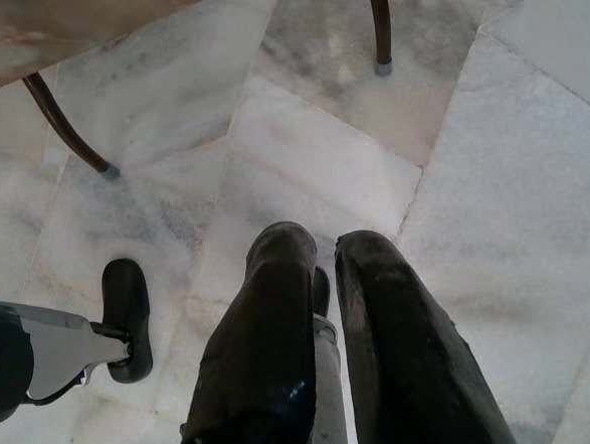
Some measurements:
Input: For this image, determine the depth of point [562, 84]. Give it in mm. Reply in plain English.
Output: The depth at point [562, 84] is 621 mm.
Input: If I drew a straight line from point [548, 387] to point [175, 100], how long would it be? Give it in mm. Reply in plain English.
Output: A string stretched from point [548, 387] to point [175, 100] would measure 732 mm.
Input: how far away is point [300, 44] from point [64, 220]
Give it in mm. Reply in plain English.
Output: Straight-line distance, point [64, 220] to point [300, 44]: 482 mm.
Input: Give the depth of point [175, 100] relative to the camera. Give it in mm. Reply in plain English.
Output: From the lens, point [175, 100] is about 658 mm away.
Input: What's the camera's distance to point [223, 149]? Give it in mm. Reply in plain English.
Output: Point [223, 149] appears at a camera distance of 652 mm.
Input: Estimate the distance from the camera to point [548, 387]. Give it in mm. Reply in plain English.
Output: The camera sees point [548, 387] at a depth of 610 mm.
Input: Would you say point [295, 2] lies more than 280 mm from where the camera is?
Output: yes
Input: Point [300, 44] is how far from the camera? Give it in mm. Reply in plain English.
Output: From where the picture was taken, point [300, 44] is about 641 mm away.
